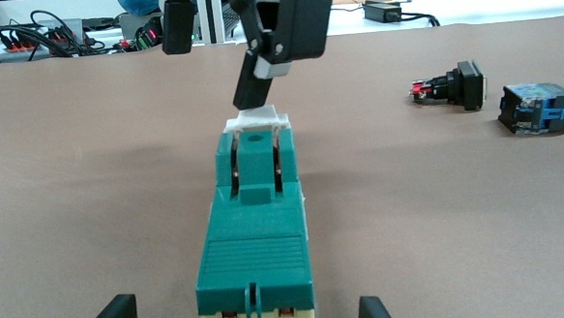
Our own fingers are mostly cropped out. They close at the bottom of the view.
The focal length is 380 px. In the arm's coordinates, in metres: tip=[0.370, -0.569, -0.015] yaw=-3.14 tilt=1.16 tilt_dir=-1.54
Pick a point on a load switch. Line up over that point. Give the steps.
Load switch: pixel (256, 230)
Going straight down, the gripper lands at: (247, 316)
Gap right in the picture ~ 0.007 m
Gap up in the picture ~ 0.015 m
Picture right, in the arm's axes = (cos(yaw), sin(yaw)) = (cos(-3.14), sin(-3.14)) = (-1.000, -0.002)
Picture up, in the arm's axes = (-sin(yaw), cos(yaw)) = (0.002, -1.000)
Move = gap right * picture right + gap up * picture up = 0.007 * (-1.000, -0.002) + 0.015 * (0.002, -1.000) = (-0.007, -0.015) m
Target = tip + move = (0.370, -0.569) + (-0.007, -0.015) = (0.363, -0.584) m
Distance to move = sqrt((-0.007)**2 + (-0.015)**2) = 0.017 m
Already lined up (within 0.02 m)? 0.017 < 0.02, so yes
